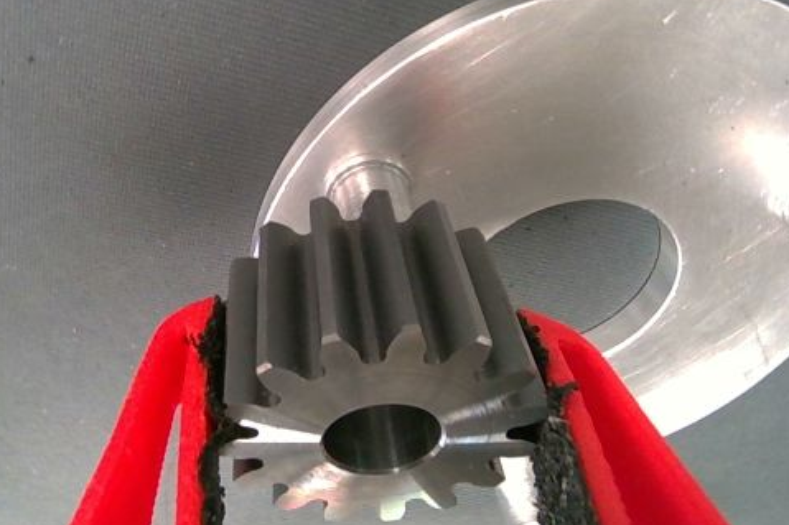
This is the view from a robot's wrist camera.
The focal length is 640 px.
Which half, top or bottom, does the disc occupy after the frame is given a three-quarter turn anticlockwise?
bottom
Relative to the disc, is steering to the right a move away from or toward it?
toward
